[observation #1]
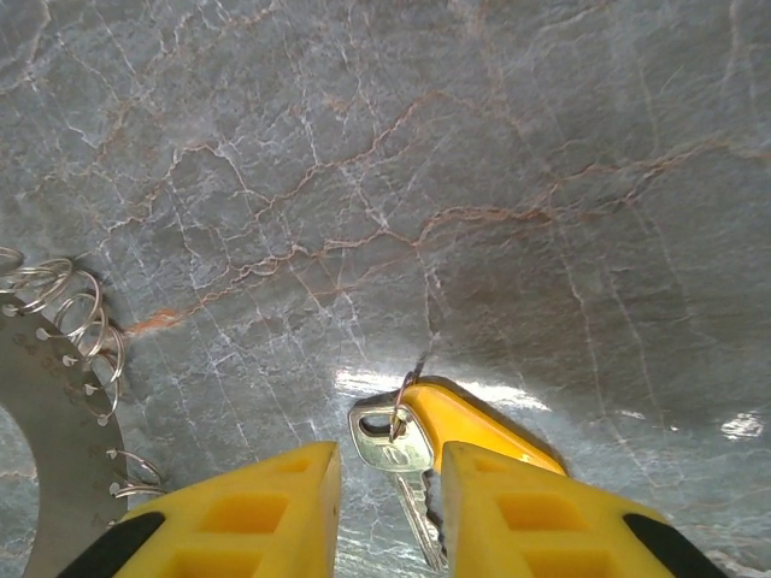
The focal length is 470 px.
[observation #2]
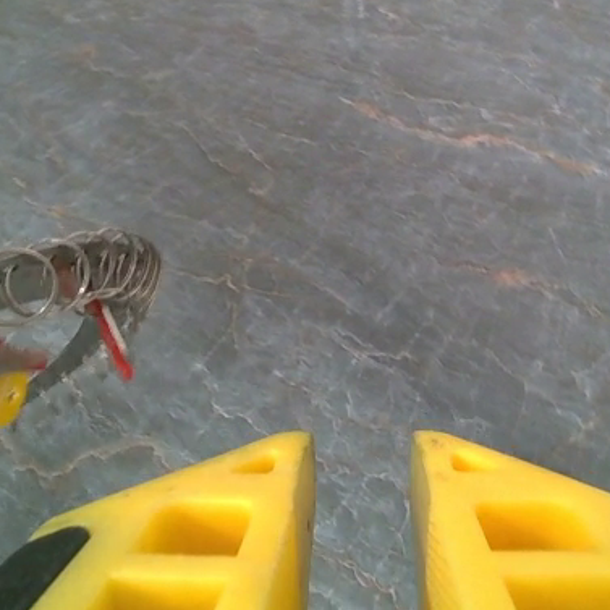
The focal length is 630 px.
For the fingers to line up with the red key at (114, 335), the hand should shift 0.082 m to the left.
